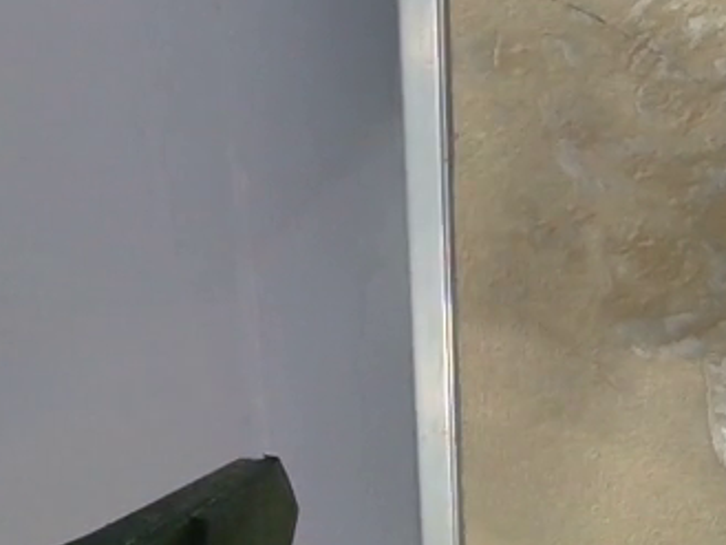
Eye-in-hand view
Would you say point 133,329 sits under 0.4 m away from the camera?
Yes
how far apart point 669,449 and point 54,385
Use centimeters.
10.3 cm
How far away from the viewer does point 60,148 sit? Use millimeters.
163 mm
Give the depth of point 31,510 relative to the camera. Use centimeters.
17.4 cm
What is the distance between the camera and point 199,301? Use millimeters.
192 mm
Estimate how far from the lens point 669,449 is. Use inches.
6.0 in
